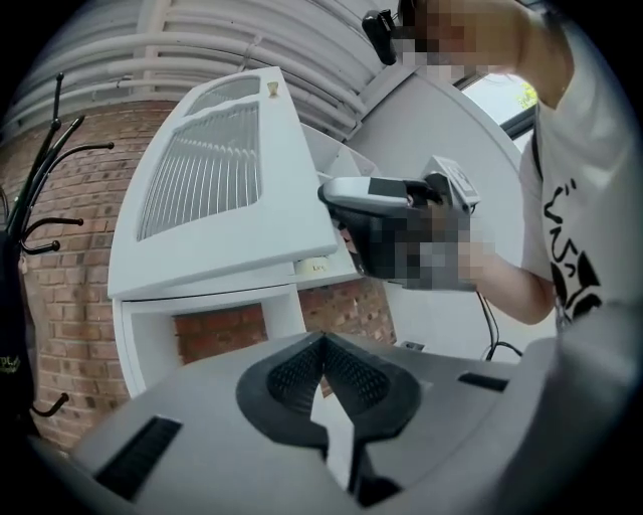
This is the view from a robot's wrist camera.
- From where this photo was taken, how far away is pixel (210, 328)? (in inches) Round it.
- 15 in
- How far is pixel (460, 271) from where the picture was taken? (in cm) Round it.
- 11 cm
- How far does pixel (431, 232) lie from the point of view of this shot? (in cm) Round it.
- 13 cm
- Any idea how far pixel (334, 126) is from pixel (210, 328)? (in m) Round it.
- 1.64 m
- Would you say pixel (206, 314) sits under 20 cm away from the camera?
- nope
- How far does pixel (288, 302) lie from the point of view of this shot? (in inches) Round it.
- 11 in
